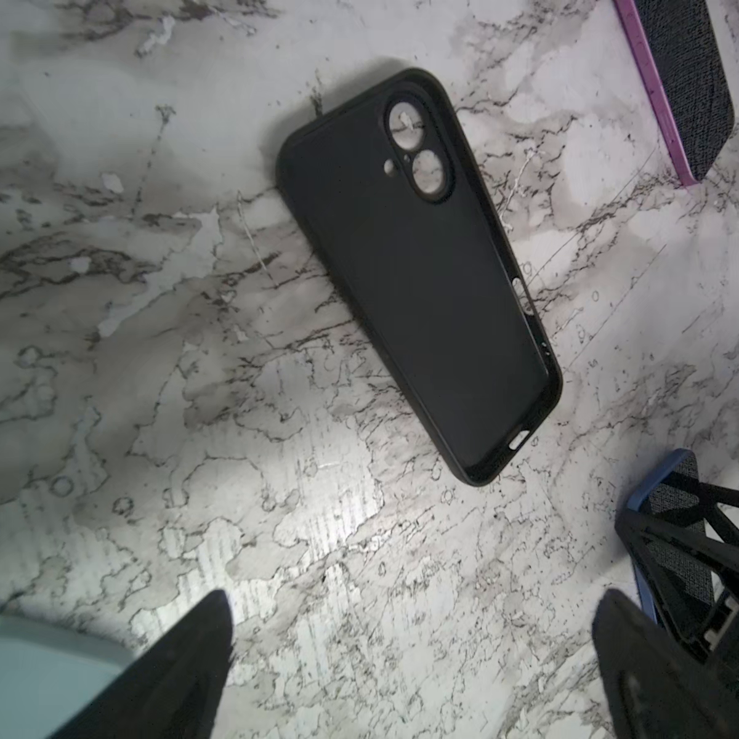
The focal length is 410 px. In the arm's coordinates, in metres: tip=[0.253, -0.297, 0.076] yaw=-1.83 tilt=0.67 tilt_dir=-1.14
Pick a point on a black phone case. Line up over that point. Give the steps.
Black phone case: pixel (415, 255)
Where the gripper would land: (305, 514)
Offset right in the picture ≈ 0.046 m
Offset up in the picture ≈ 0.093 m
Picture right, in the arm's axes = (cos(yaw), sin(yaw)) = (cos(-1.83), sin(-1.83)) = (-0.256, -0.967)
Picture up, in the arm's axes = (-sin(yaw), cos(yaw)) = (0.967, -0.256)
Move = offset right × picture right + offset up × picture up = 0.046 × (-0.256, -0.967) + 0.093 × (0.967, -0.256) = (0.078, -0.068) m
New position = tip + move = (0.253, -0.297) + (0.078, -0.068) = (0.331, -0.365) m
Length of the move = √(0.078² + (-0.068)²) = 0.103 m
Lined up before the move (within 0.02 m)? 0.103 ≥ 0.02, so no
